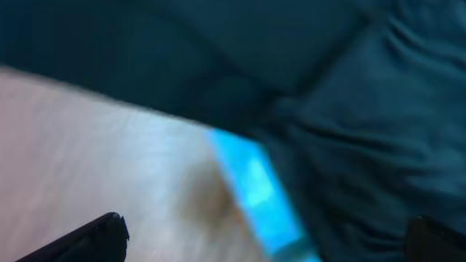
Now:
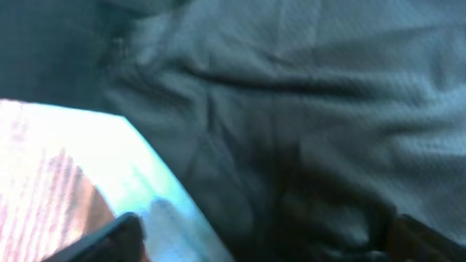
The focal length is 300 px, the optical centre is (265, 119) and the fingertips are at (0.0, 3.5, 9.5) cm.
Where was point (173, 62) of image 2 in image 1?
[295, 120]
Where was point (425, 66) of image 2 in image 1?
[425, 138]
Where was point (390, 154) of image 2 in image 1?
[403, 185]
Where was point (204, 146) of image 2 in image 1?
[299, 165]
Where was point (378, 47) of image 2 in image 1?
[399, 125]
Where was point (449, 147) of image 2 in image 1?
[438, 186]
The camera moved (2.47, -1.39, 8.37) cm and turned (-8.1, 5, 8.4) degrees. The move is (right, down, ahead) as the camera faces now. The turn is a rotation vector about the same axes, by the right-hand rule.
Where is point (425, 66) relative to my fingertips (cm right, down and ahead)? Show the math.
Match in image 1: (425, 138)
Lens distortion: small
Corrected for the turn = (425, 138) rotated by (8.1, -5, -8.4) degrees = (392, 75)
Disparity in x = 392 − 425 = -33 px
Pixels from centre = 392 − 265 = 127 px
Depth = (focal length × move right − pixels from centre × move ahead) ÷ disparity = (300 × 2.47 − 127 × 8.37) ÷ (-33) = (741 − 1062.99) ÷ (-33) = -321.99 ÷ (-33) = 9.8 cm
Right of the camera = (x − centre x) × depth ÷ focal length = (425 − 265) × 9.8 ÷ 300 = 5.2 cm
Down from the camera = (y − centre y) × depth ÷ focal length = (66 − 119) × 9.8 ÷ 300 = -1.7 cm
Offset = (right, down, depth) − fingertips = (5.2, -1.7, 9.8) − (0.0, 3.5, 9.5) = (5.2, -5.2, 0.3) cm
If I closed now, would that point be between the fingertips? no
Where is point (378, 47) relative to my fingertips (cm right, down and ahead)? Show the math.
Match in image 1: (399, 125)
Lens distortion: small, but the shift is too small to rely on once the turn is undone
Depth by eye ≈ 10.3 cm
Right of the camera = (x − centre x) × depth ÷ focal length = (378 − 265) × 10.3 ÷ 300 = 3.9 cm
Down from the camera = (y − centre y) × depth ÷ focal length = (47 − 119) × 10.3 ÷ 300 = -2.5 cm
Offset = (right, down, depth) − fingertips = (3.9, -2.5, 10.3) − (0.0, 3.5, 9.5) = (3.9, -6.0, 0.8) cm
If I closed now, would that point be between the fingertips? no
